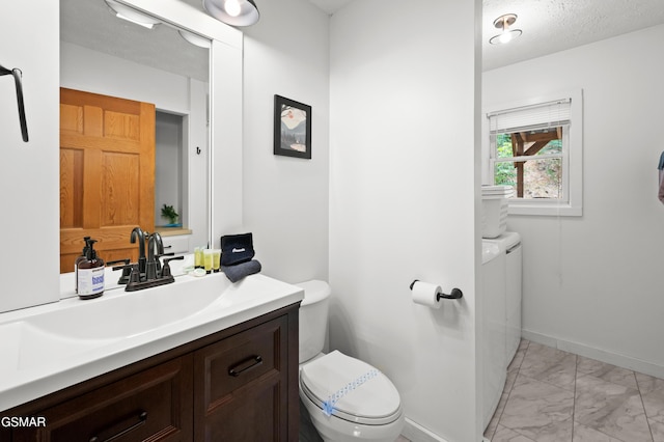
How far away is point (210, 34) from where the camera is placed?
1.44m

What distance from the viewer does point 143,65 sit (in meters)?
1.29

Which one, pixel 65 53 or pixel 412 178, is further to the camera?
pixel 412 178

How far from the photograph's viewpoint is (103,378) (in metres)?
0.72

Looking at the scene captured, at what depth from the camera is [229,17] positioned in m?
1.42

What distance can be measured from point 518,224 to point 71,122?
3.21 meters

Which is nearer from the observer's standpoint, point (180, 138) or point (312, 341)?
point (180, 138)

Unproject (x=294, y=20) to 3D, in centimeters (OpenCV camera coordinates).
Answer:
(-23, -120, 182)

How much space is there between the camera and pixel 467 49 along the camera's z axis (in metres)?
1.40

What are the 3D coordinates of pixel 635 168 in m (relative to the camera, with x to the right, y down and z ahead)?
(2.26, -0.39, 2.27)

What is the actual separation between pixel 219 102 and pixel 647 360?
3.41 m

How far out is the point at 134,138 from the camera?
1.26 metres

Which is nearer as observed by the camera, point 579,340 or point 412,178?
point 412,178

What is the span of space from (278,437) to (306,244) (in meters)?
1.06

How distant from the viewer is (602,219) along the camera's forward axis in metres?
2.42

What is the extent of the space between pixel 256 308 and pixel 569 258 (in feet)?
9.00

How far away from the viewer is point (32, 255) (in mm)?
1011

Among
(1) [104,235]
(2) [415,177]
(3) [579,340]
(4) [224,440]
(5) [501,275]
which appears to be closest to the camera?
(4) [224,440]

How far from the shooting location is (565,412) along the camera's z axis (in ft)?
6.20

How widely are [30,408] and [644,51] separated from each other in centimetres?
365

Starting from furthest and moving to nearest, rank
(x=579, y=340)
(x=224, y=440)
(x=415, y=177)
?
(x=579, y=340) > (x=415, y=177) > (x=224, y=440)

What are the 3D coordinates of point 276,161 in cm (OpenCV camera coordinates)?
(-32, -34, 176)

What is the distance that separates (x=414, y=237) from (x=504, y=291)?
88 cm
